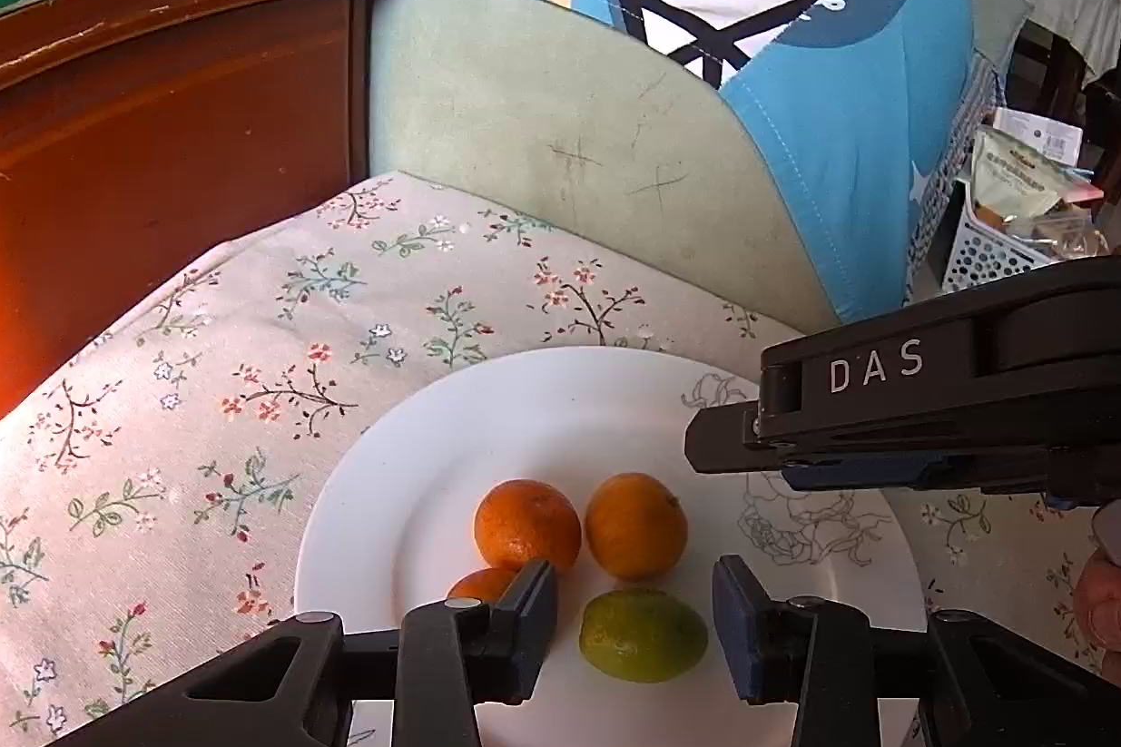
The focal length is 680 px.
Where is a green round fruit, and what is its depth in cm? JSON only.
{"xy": [644, 637], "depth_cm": 17.9}
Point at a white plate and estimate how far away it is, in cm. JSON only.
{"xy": [569, 419], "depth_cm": 25.8}
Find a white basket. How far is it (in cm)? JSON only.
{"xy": [982, 256], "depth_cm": 104.0}
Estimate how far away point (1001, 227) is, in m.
0.99
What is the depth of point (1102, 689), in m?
0.06
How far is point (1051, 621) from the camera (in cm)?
22.8
